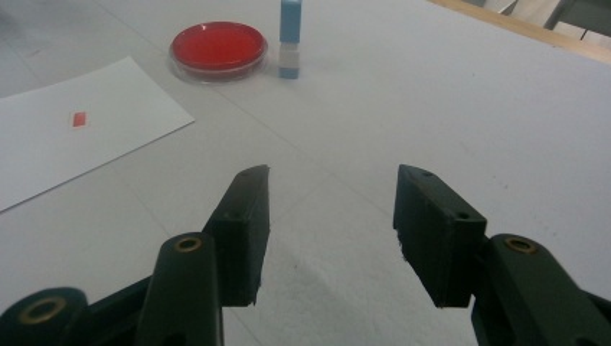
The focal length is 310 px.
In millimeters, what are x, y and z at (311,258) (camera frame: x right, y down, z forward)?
(4, 43, 156)

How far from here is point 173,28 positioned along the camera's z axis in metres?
0.305

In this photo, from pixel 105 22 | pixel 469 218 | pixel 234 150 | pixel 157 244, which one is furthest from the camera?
pixel 105 22

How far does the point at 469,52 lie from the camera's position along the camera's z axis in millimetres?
303

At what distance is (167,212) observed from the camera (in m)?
0.169

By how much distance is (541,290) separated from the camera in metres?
0.055

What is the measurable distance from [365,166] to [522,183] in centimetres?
10.0

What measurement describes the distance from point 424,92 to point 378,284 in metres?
0.169

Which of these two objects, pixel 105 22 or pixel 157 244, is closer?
pixel 157 244

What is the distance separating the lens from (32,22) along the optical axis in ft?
0.976

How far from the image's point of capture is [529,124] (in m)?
0.235

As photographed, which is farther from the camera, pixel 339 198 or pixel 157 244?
pixel 339 198

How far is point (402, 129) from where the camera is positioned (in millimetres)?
223

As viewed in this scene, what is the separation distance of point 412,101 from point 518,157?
8.3 cm

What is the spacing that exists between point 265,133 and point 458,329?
15.5 cm

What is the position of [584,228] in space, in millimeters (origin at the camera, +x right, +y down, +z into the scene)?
(159, 32, 177)

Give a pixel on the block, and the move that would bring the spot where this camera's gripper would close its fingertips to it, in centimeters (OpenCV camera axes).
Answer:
[288,36], offset (-2.1, -11.0, 12.5)

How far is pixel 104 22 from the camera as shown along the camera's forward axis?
306 millimetres

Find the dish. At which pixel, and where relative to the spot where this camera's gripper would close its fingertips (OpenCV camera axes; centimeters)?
(218,46), offset (-8.1, -11.2, 14.9)
